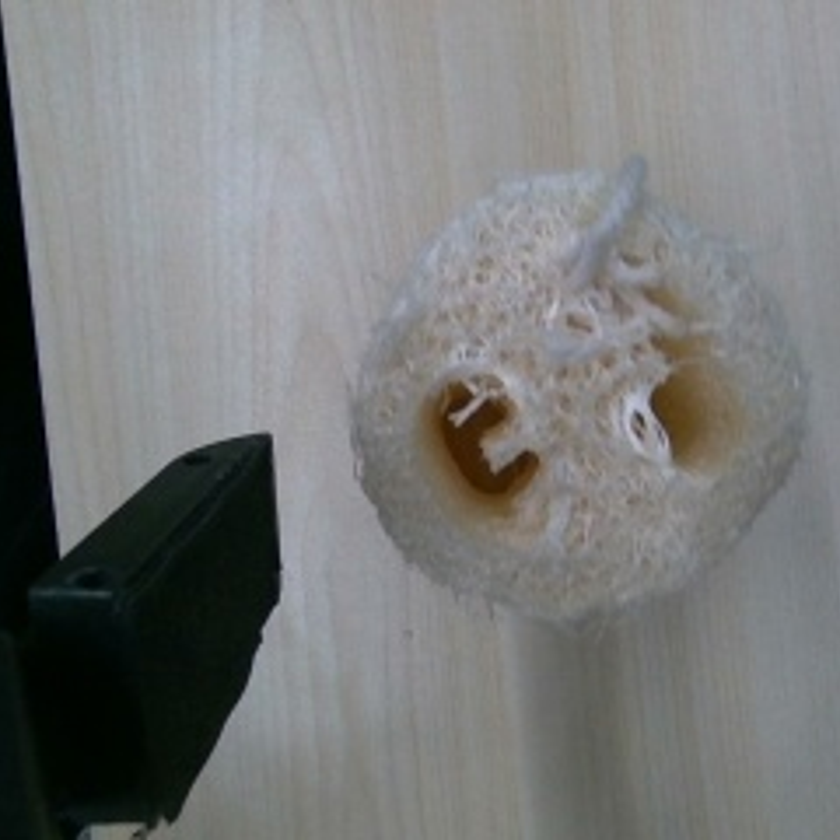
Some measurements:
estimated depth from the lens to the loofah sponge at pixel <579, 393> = 10.3 centimetres
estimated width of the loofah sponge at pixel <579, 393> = 5.9 centimetres
